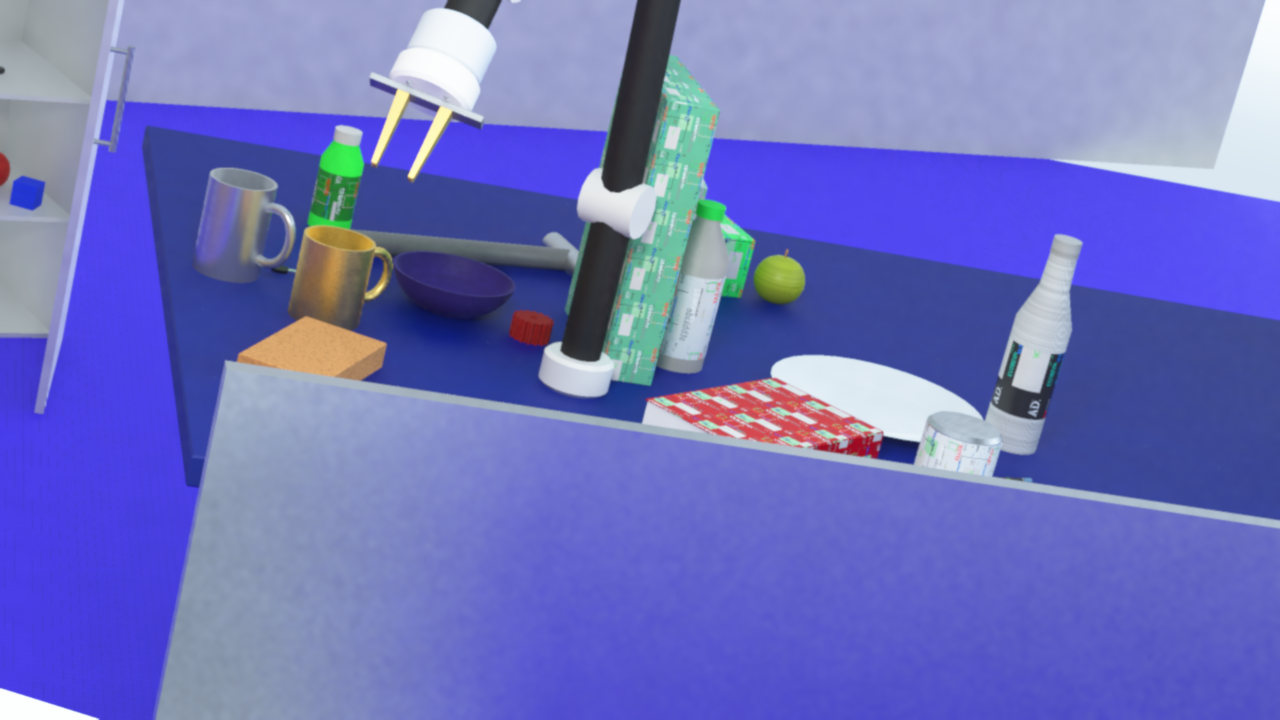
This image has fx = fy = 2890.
The camera depth at the bottle at pixel 1035,353 is 3.00 m.
From where the picture was taken, the box at pixel 318,351 is about 2.75 m away.
The distance between the lens and the bowl at pixel 452,284 is 3.08 m.
The mug at pixel 336,276 appears at a camera distance of 2.87 m.
The camera sees point 484,381 at a depth of 2.86 m.
Point 614,360 is at a depth of 2.94 m.
Seen from the camera, point 90,621 lies at a depth of 3.86 m.
By my estimate, point 882,369 is 3.15 m from the camera.
